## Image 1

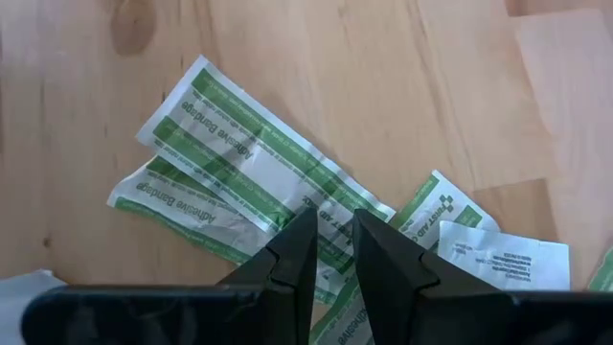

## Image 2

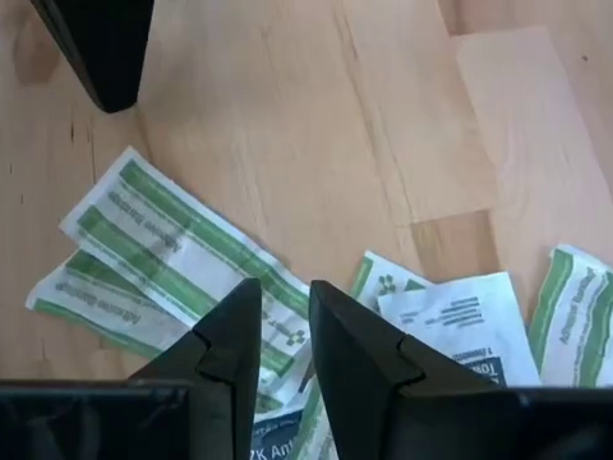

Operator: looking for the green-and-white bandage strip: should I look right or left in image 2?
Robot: Right
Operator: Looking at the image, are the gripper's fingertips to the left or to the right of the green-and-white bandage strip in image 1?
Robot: Right
